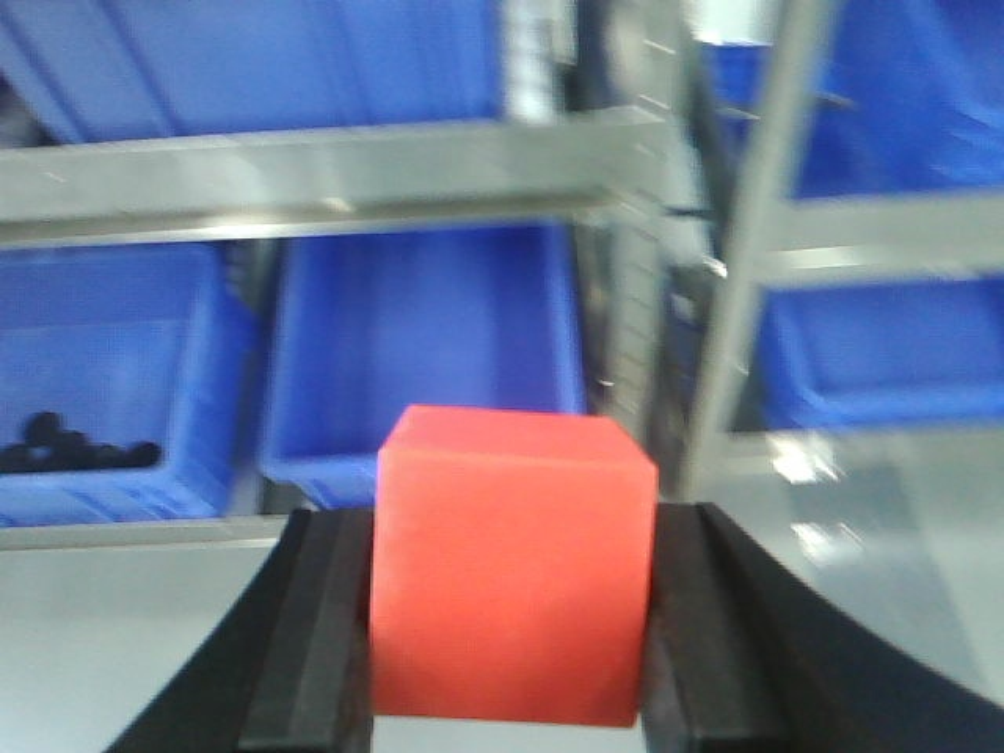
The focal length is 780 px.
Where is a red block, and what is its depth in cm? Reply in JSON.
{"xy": [513, 545], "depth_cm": 9.5}
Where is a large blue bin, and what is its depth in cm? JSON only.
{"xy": [105, 69], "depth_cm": 52.2}
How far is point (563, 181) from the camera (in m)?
0.62
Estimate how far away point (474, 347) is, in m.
1.03
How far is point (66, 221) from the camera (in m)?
0.66
